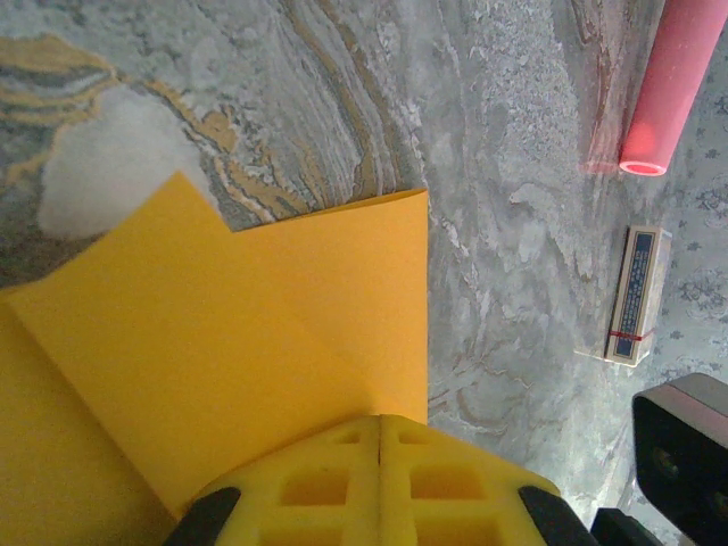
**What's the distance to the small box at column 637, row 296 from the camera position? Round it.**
28 centimetres or so.

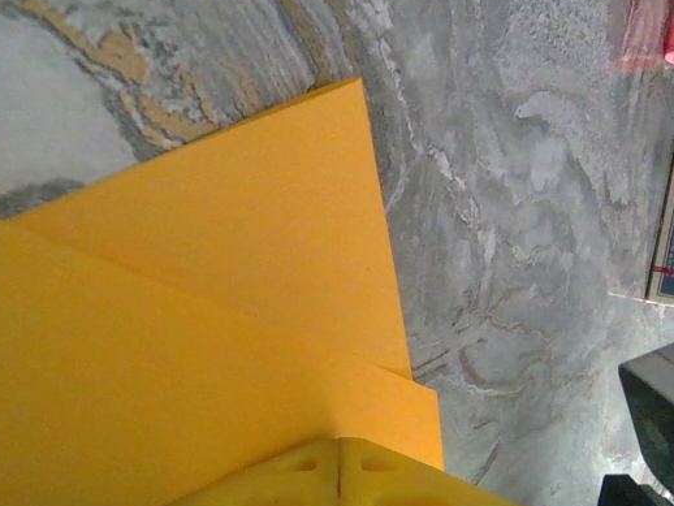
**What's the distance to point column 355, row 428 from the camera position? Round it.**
9 centimetres or so.

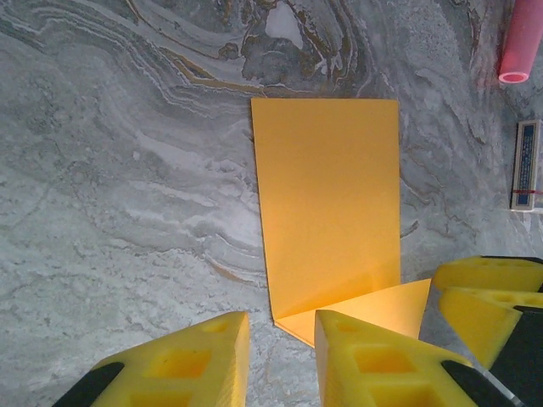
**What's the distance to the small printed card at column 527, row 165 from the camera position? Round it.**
32 centimetres or so.

